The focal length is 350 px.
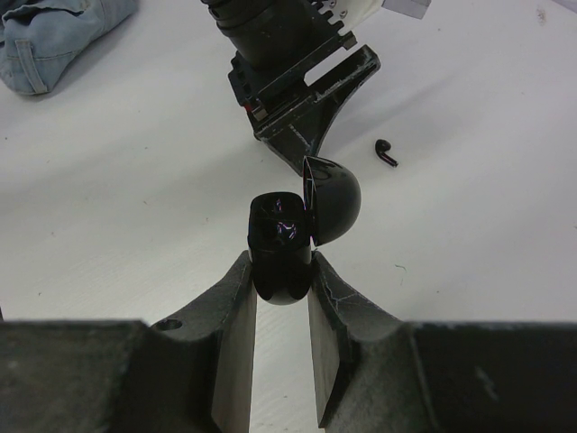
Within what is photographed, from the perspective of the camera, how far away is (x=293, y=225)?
0.387 feet

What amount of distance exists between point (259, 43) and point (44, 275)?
27.4cm

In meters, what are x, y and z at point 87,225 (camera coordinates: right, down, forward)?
(-0.192, 0.007, 0.335)

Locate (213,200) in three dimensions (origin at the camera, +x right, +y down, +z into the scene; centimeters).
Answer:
(-7.2, -1.6, 33.8)

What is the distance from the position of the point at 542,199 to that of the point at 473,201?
6.1cm

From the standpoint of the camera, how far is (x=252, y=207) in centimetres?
12.8

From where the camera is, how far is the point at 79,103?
1.359 feet

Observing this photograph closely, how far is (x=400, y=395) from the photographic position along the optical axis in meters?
0.042

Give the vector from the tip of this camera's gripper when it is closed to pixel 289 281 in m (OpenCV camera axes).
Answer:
(0.002, 0.005, -0.027)

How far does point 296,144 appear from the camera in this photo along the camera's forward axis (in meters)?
0.291

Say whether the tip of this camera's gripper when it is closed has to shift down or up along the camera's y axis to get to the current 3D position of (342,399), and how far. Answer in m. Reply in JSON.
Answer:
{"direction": "down", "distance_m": 0.017}

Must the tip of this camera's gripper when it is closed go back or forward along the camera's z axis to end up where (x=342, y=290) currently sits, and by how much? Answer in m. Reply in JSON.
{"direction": "back", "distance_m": 0.049}

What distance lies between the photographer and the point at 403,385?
41 mm

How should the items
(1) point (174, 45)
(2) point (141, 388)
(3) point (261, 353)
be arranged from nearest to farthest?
(2) point (141, 388) → (3) point (261, 353) → (1) point (174, 45)

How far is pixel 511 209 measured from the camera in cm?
31.1

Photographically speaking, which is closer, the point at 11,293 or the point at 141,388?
the point at 141,388

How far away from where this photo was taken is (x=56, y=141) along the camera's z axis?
39.0cm

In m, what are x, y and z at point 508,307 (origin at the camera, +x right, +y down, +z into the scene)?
(0.173, 0.070, 0.273)

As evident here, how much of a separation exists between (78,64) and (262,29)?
34.6 centimetres

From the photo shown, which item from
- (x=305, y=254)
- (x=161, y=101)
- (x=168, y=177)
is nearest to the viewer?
(x=305, y=254)

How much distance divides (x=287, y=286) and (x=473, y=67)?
0.398 m

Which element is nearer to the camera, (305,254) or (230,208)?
(305,254)

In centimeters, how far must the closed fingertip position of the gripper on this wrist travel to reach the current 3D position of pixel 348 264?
15.9

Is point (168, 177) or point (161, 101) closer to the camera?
point (168, 177)

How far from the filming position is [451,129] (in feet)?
1.174

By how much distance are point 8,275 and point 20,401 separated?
0.371 metres

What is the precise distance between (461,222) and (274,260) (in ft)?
0.817
